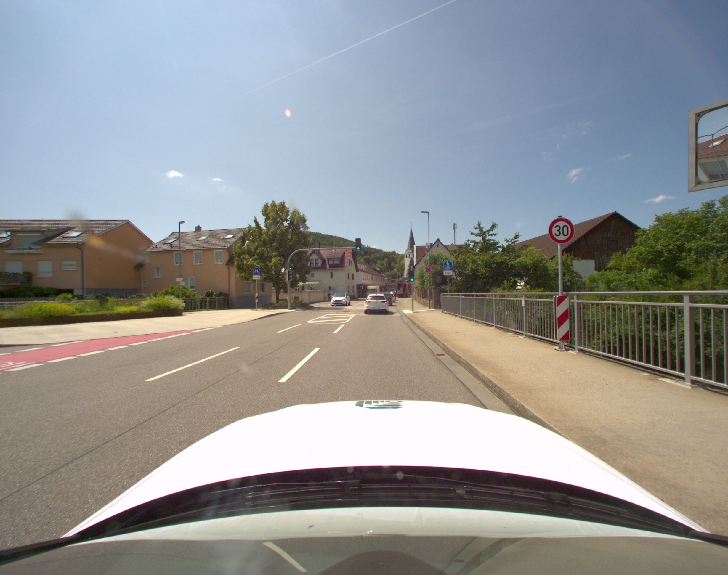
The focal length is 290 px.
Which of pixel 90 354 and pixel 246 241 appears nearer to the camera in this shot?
pixel 90 354

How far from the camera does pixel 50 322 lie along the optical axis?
43.9 ft

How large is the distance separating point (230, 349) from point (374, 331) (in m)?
5.35

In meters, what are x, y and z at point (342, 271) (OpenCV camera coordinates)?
(-4.55, -3.49, 62.79)

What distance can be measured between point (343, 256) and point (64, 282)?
43717mm

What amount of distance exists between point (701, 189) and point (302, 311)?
22894 millimetres

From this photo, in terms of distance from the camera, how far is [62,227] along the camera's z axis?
32.5 meters

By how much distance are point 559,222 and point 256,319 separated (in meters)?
14.9

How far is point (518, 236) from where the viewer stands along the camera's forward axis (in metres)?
24.2

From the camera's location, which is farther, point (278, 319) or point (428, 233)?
point (428, 233)

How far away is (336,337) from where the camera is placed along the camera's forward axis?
999 centimetres

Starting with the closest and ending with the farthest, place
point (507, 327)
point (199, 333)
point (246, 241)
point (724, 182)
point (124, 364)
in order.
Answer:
1. point (724, 182)
2. point (124, 364)
3. point (507, 327)
4. point (199, 333)
5. point (246, 241)

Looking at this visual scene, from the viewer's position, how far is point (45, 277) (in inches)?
1187

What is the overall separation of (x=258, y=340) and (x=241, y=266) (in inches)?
791

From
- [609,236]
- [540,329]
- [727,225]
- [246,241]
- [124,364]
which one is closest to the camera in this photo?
[124,364]

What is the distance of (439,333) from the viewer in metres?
9.72

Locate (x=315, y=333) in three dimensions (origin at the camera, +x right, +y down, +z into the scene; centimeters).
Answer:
(-176, 171, 1073)

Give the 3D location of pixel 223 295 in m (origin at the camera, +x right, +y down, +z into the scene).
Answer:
(-14.88, 0.82, 31.21)

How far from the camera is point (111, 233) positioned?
3243 centimetres

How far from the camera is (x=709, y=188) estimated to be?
10.3ft

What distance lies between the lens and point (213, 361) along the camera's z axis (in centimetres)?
657

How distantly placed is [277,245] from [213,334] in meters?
17.8

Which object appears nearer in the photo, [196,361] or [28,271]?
[196,361]
